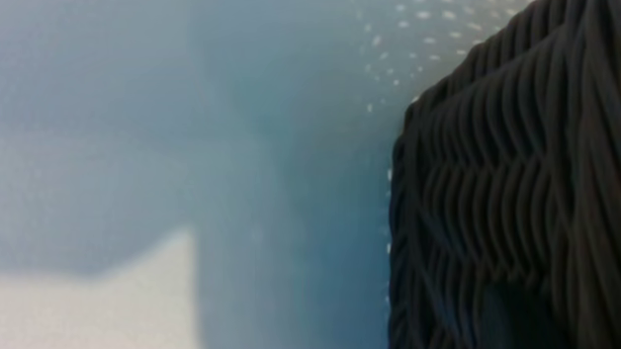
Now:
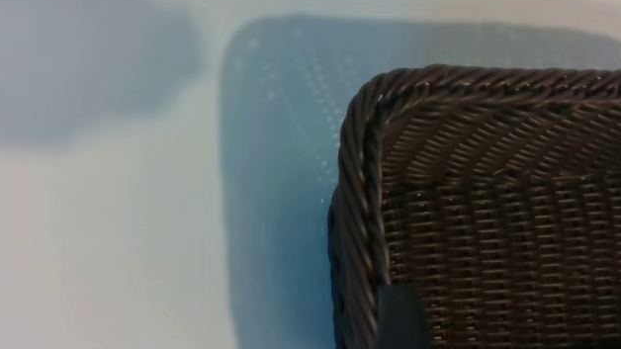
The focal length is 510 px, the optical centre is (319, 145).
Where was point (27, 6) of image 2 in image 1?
out of view
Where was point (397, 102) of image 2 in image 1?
moved
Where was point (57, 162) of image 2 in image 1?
out of view
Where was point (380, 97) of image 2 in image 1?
moved
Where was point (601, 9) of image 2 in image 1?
out of view
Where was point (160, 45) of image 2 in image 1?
out of view
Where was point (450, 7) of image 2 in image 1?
out of view
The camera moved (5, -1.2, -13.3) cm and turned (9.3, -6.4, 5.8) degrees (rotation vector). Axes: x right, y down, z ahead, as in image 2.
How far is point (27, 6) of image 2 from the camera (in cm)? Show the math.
In image 1: out of view, so can't triangulate
Estimated depth ~ 12.7 cm
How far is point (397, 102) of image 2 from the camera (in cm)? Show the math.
In image 1: it moved, so can't triangulate
Estimated depth ~ 11.8 cm
